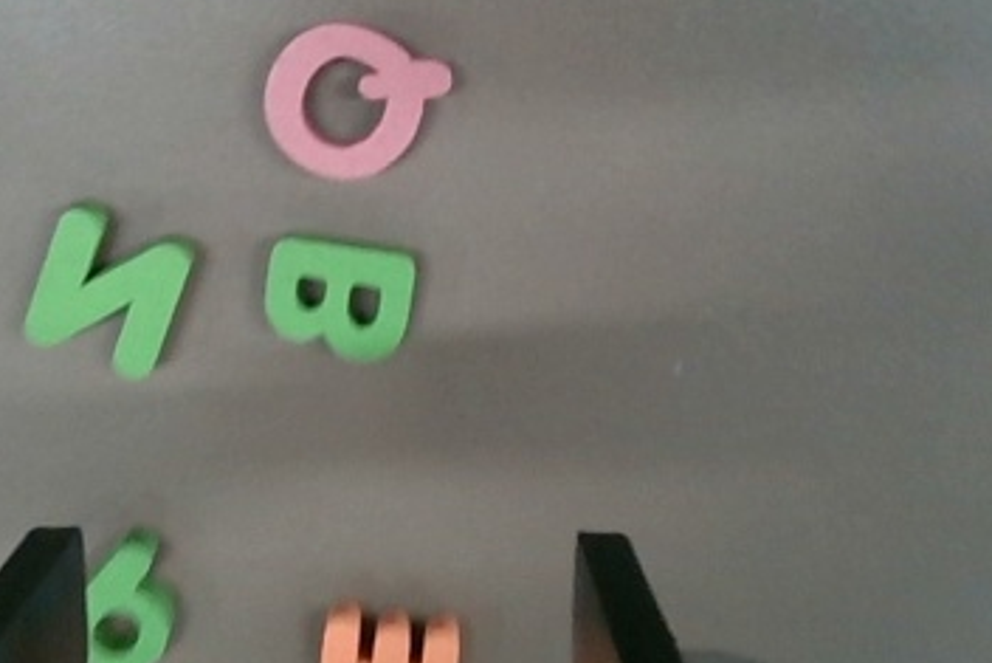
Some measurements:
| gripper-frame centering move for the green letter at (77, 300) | left: 0.059 m / up: 0.034 m |
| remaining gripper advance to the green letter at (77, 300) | 0.077 m |
